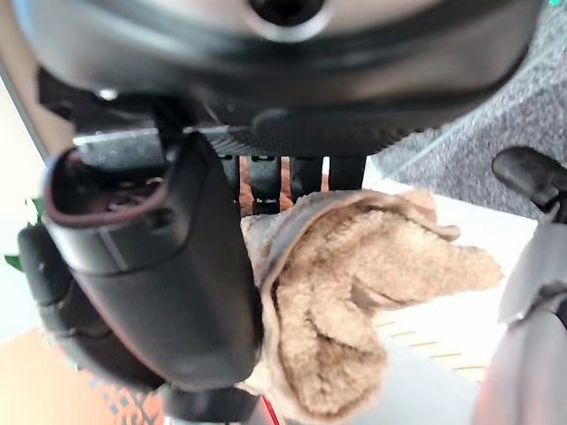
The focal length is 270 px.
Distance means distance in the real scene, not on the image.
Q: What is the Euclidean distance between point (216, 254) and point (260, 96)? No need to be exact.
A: 4 cm
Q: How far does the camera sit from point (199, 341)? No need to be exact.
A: 8 cm
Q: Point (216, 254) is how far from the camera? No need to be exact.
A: 7 cm
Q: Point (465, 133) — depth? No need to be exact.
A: 52 cm
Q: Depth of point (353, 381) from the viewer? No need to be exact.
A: 7 cm
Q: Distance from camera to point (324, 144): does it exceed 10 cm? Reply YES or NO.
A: NO
